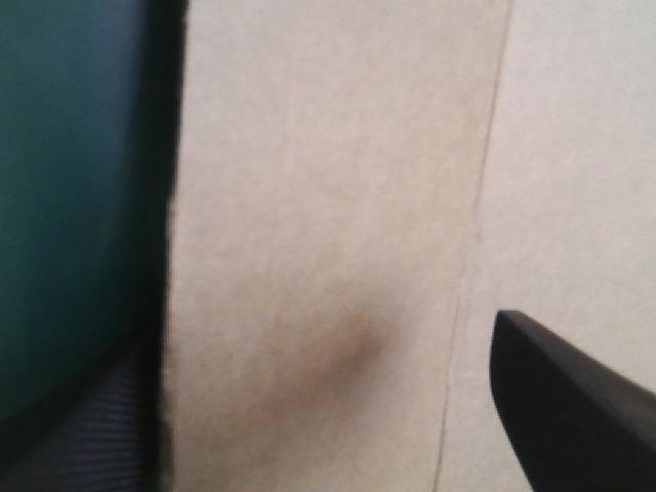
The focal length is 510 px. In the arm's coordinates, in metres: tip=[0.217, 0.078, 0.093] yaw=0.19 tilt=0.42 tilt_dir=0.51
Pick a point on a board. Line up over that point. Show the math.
Board: at (309, 205)
Where the gripper would land: (316, 339)
Offset right in the image ~ 0.000 m
Offset up in the image ~ 0.035 m
Image right, in the arm's axes = (cos(yaw), sin(yaw)) = (cos(0.19), sin(0.19)) = (0.982, 0.189)
Image up, in the arm's axes = (-sin(yaw), cos(yaw)) = (-0.189, 0.982)
Move = offset right * image right + offset up * image up = 0.000 * (0.982, 0.189) + 0.035 * (-0.189, 0.982) = (-0.007, 0.034) m
Goal = tip + move = (0.217, 0.078) + (-0.007, 0.034) = (0.210, 0.112) m
Distance to move = sqrt((-0.007)**2 + 0.034**2) = 0.035 m
Lined up before the move (within 0.02 m)? 0.035 >= 0.02, so no
